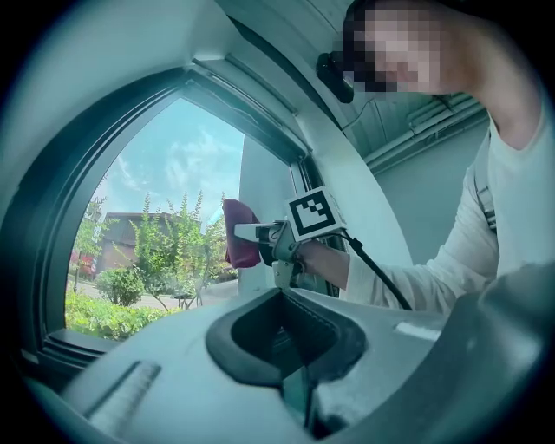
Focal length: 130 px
Work out which of the spot at (378, 136) and the spot at (296, 198) is closer to the camera.
[A] the spot at (296, 198) [B] the spot at (378, 136)
[A]
From the viewpoint of this shot, is the spot at (305, 263) under 280 millimeters away?
[A] Yes [B] No
[A]
Could you estimate how much farther the spot at (373, 116) is from the camera than the spot at (329, 311)?
[A] 640 millimeters [B] 1190 millimeters
[B]
The spot at (314, 128) and the spot at (347, 193): which is further from the camera?
[A] the spot at (314, 128) [B] the spot at (347, 193)
[A]
